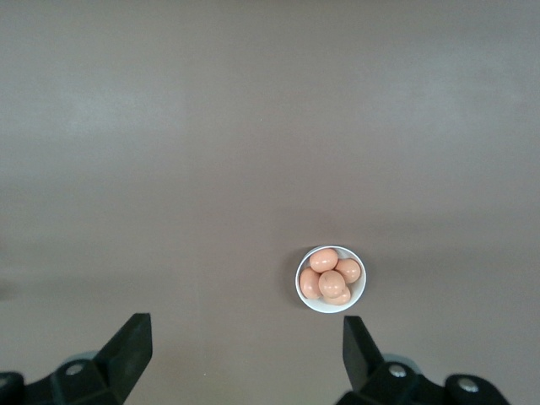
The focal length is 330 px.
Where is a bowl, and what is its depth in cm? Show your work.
Position in the image: (357, 287)
Edges: (295, 279), (365, 279)
Apparent size = 365 − 295 = 70 px
Real size ≈ 11.7 cm
Depth = focal length × real size ÷ apparent size = 330 × 11.7 ÷ 70 = 55.2 cm
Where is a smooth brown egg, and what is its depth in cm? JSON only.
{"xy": [343, 299], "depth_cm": 54.0}
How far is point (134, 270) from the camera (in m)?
0.578
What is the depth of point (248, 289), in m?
0.588
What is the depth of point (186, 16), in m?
0.515
